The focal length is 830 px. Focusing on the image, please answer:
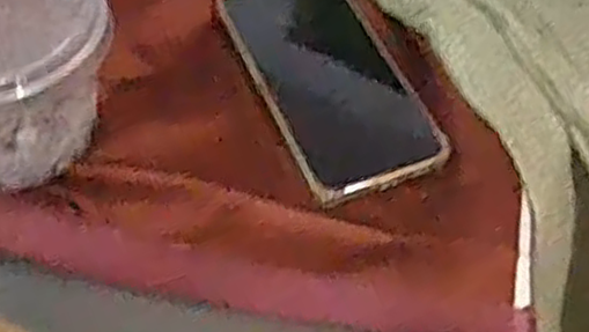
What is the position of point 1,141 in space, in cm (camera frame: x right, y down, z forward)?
(-13.6, -1.1, 39.4)

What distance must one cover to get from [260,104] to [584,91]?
181mm

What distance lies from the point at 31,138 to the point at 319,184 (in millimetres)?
142

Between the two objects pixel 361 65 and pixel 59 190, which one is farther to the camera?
pixel 361 65

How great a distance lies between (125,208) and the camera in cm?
41.1

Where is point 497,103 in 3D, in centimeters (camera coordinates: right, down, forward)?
(10.8, -3.3, 44.0)

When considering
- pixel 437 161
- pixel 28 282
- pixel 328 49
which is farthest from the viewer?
pixel 328 49

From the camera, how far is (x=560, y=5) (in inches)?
20.06

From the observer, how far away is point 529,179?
423mm

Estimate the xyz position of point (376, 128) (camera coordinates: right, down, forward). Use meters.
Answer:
(0.044, -0.020, 0.440)

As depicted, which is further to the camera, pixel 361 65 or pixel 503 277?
pixel 361 65

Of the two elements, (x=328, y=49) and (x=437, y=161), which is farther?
(x=328, y=49)

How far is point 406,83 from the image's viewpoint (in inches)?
18.16

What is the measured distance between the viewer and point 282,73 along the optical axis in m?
0.468

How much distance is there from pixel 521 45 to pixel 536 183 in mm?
89

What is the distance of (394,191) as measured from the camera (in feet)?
1.375

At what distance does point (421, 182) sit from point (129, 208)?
14.7cm

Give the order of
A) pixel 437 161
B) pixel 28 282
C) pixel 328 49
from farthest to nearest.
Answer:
pixel 328 49, pixel 437 161, pixel 28 282

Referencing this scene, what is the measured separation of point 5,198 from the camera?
1.356ft

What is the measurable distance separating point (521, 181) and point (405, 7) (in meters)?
0.127

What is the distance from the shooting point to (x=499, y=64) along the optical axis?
459mm

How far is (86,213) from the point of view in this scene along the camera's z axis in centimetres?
41.0

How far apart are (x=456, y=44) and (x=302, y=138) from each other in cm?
10.2
